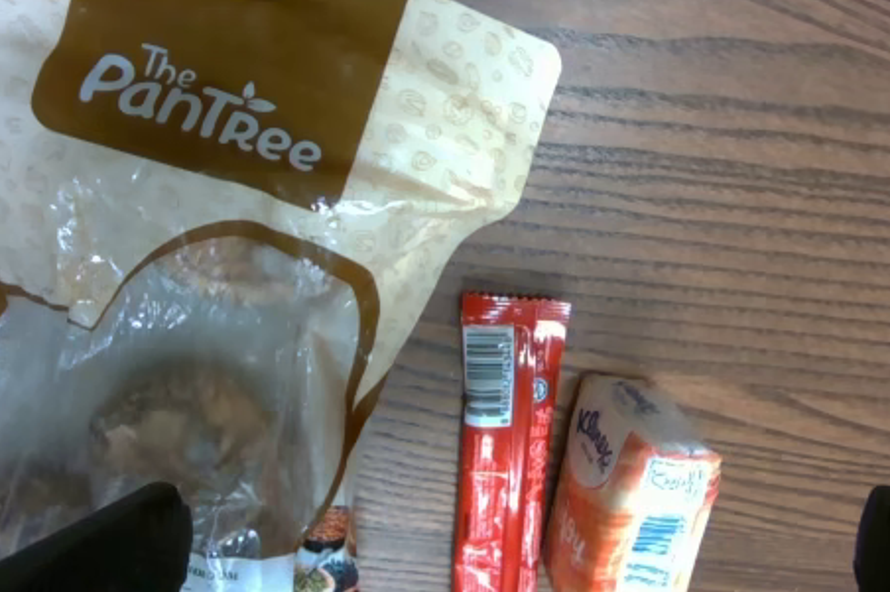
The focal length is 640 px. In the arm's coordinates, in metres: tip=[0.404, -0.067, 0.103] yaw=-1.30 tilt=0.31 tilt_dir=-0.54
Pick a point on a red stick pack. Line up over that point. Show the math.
Red stick pack: pixel (510, 325)
Spot straight below the gripper: (431, 319)
Offset right in the picture ≈ 0.023 m
Offset up in the picture ≈ -0.001 m
Picture right, in the arm's axes = (cos(yaw), sin(yaw)) = (cos(-1.30), sin(-1.30)) = (0.267, -0.964)
Picture up, in the arm's axes = (-sin(yaw), cos(yaw)) = (0.964, 0.267)
Move = offset right · picture right + offset up · picture up = 0.023 · (0.267, -0.964) + (-0.001) · (0.964, 0.267) = (0.005, -0.022) m
New position = tip + move = (0.404, -0.067) + (0.005, -0.022) = (0.409, -0.089) m
Distance to move = √(0.005² + (-0.022)²) = 0.023 m
Lined up before the move (within 0.02 m)? 0.023 ≥ 0.02, so no
